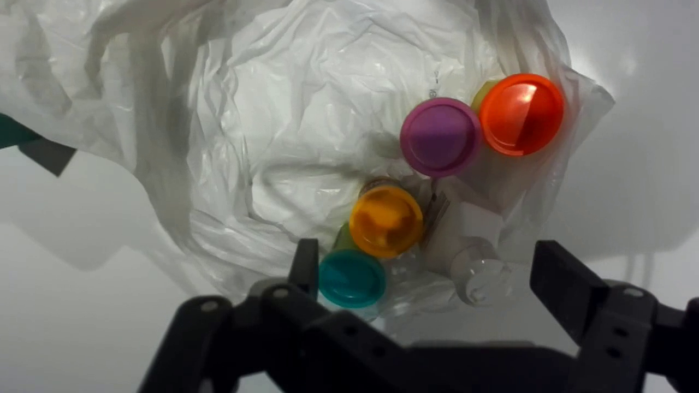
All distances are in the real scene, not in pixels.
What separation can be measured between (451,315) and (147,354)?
0.29 m

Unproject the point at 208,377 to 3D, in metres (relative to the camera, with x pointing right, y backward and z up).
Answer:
(-0.031, -0.085, -0.038)

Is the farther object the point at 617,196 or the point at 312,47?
the point at 617,196

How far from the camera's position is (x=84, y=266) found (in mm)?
354

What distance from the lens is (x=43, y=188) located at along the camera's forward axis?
0.33 metres

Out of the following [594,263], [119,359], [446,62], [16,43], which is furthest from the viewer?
[119,359]

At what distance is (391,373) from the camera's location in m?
0.08

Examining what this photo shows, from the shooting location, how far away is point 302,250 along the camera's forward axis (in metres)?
0.14

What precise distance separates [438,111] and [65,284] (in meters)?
0.36

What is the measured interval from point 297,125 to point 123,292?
0.743 feet

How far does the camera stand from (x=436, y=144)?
25.8 cm

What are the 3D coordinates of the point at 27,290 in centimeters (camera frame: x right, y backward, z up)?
(-29.6, -36.5, -8.4)

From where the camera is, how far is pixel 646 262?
34.3 cm

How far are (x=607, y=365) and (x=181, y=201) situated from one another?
273 millimetres

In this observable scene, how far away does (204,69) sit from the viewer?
267mm

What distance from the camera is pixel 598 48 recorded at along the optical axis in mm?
284

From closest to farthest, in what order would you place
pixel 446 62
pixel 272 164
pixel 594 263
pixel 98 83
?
pixel 98 83 → pixel 446 62 → pixel 272 164 → pixel 594 263

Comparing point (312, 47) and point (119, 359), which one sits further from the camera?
point (119, 359)

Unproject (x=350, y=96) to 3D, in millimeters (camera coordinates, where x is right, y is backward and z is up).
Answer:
(-1, -292, 75)

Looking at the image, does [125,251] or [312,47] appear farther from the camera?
[125,251]

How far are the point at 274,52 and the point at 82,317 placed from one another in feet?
1.00

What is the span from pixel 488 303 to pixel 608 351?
5.88 inches

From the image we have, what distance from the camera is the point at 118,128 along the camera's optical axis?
0.733 feet
